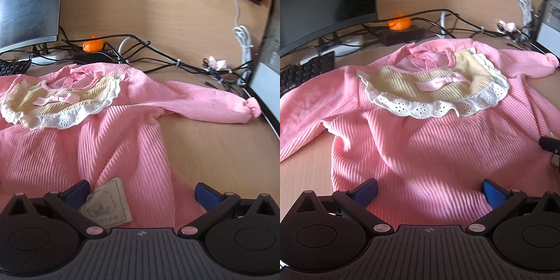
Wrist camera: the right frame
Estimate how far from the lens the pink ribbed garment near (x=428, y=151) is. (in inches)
approximately 5.9 inches

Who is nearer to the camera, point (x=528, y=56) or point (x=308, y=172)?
point (x=308, y=172)

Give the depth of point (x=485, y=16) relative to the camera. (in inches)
approximately 14.6 inches

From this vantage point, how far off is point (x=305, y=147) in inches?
approximately 7.1 inches

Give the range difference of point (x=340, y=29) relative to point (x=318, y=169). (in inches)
approximately 2.6 inches

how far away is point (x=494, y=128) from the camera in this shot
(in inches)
approximately 6.8 inches

